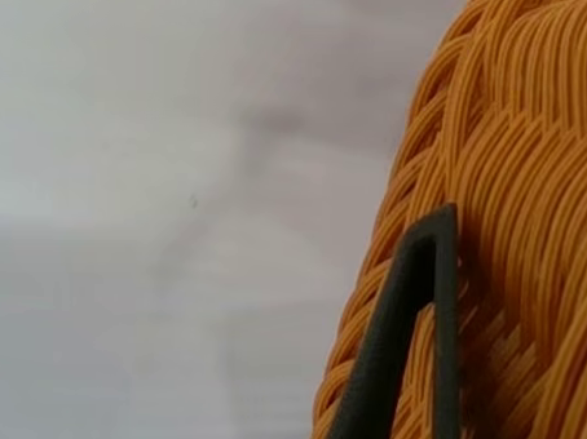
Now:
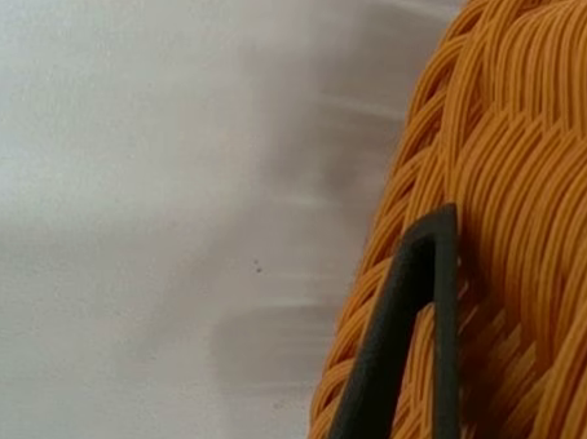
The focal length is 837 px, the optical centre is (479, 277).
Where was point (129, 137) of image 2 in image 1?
[73, 63]
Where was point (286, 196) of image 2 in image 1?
[210, 128]
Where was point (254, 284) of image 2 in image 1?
[181, 205]
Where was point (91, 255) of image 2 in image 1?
[37, 163]
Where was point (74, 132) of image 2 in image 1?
[26, 53]
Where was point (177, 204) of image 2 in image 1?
[114, 126]
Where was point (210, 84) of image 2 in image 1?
[144, 23]
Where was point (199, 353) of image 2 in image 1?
[132, 263]
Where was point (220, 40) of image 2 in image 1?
out of view
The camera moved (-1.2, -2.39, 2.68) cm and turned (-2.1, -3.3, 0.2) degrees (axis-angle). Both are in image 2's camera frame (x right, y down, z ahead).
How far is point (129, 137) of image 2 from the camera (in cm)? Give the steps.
Same point in image 1: (73, 63)
Lens distortion: small
With the camera's turn undone = (73, 63) rotated by (2.1, 3.3, -0.2) degrees = (127, 37)
Shift in y = 37 - 137 = -100 px
Pixels from centre = 37 - 277 = -240 px
Depth = (focal length * move down - pixels from centre * move ahead) / shift = (837 * (-2.39) - (-240) * 2.68) / (-100) = (-2000.43 - (-643.2)) / (-100) = -1357.23 / (-100) = 13.6 cm
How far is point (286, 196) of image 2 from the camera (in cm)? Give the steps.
Same point in image 1: (210, 128)
Lens distortion: small
With the camera's turn undone = (210, 128) rotated by (2.1, 3.3, -0.2) degrees = (260, 100)
Shift in y = 100 - 196 = -96 px
Pixels from centre = 100 - 277 = -177 px
Depth = (focal length * move down - pixels from centre * move ahead) / shift = (837 * (-2.39) - (-177) * 2.68) / (-96) = (-2000.43 - (-474.36)) / (-96) = -1526.07 / (-96) = 15.9 cm
